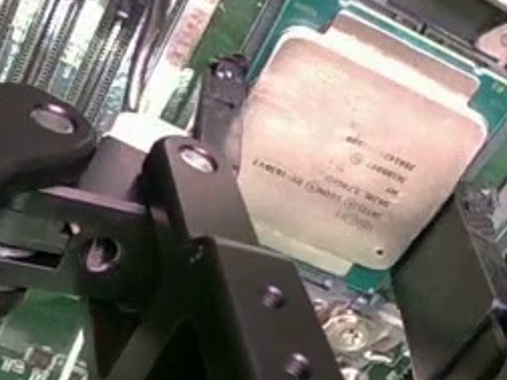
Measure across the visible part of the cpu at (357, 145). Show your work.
Actual span ≈ 4.2 cm
Edge pixels: (251, 89), (450, 194)
Apparent span = √((450 - 251)² + (194 - 89)²) = 225 px
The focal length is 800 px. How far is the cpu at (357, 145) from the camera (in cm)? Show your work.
Depth = focal length · actual span / apparent span = 800 · 4.2 / 225 = 14.9 cm
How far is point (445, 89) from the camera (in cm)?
14.0
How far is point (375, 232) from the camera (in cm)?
15.4
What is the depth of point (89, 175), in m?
0.114
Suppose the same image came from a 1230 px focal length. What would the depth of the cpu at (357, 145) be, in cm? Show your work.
Depth = focal length · actual span / apparent span = 1230 · 4.2 / 225 = 23.0 cm
